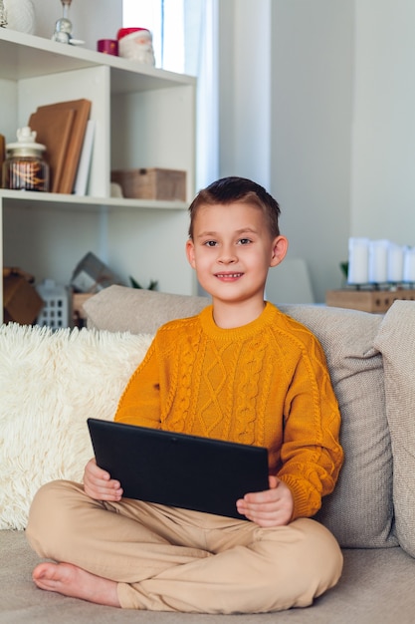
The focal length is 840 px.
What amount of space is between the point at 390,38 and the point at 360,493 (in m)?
3.12

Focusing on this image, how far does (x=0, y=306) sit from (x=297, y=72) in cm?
208

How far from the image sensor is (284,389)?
1.27m

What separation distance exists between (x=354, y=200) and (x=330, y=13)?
860 mm

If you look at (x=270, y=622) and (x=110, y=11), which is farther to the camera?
(x=110, y=11)

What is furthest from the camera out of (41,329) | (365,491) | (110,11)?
(110,11)

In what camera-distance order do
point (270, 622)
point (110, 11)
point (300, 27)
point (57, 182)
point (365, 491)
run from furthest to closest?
point (300, 27)
point (110, 11)
point (57, 182)
point (365, 491)
point (270, 622)

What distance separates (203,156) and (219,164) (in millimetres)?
91

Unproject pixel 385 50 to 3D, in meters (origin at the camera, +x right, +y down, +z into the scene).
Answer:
(0.84, -1.23, 3.93)

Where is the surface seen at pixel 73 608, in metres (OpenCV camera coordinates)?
(-0.17, 0.38, 1.08)

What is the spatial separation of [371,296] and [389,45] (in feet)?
5.83

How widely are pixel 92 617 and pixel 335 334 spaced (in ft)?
1.88

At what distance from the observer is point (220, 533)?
1.21 metres

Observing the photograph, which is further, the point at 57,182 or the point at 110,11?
the point at 110,11

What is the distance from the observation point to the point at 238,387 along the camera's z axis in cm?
129

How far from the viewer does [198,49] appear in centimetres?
324

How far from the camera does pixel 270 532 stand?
1106 mm

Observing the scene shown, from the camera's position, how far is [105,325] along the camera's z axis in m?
1.65

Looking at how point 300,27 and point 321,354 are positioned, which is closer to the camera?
point 321,354

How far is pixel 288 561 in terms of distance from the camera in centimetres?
106

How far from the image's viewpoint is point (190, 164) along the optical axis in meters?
2.42

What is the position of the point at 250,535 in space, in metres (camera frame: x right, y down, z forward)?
(0.06, 0.31, 1.17)

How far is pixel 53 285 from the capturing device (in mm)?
2318
